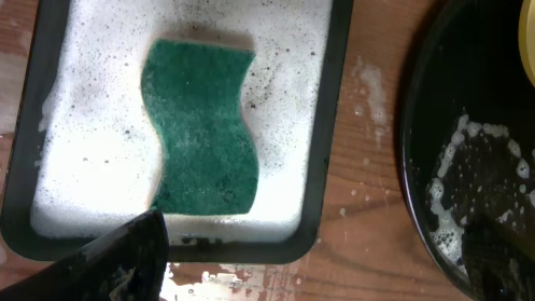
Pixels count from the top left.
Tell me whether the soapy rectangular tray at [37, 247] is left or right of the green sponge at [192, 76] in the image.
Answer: Left.
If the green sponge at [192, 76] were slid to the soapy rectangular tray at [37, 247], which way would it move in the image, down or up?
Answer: Down.
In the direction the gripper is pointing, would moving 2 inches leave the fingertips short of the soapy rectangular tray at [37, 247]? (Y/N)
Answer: Y.
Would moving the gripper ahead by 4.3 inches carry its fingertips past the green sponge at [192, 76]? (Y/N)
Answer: N.
